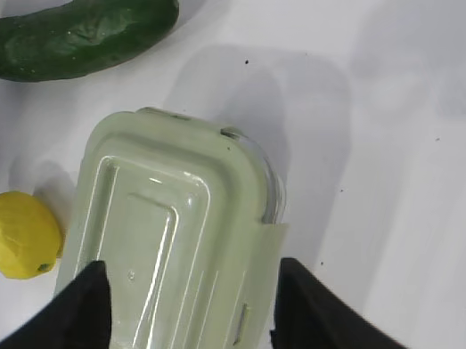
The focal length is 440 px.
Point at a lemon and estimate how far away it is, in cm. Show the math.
Pixel: (20, 239)
Opposite edges: (5, 193), (32, 276)
Apparent span = sqrt((32 - 5)^2 + (276 - 193)^2) = 87 px
Real span ≈ 5.8 cm
Distance = focal length * real span / apparent span = 440 * 5.8 / 87 = 29.3 cm
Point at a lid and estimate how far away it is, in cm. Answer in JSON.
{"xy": [176, 204], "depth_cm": 18.4}
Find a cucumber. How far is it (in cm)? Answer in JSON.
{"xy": [77, 39], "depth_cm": 24.8}
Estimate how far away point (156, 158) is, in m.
0.190
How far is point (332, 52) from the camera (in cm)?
20.7
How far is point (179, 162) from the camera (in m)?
0.183
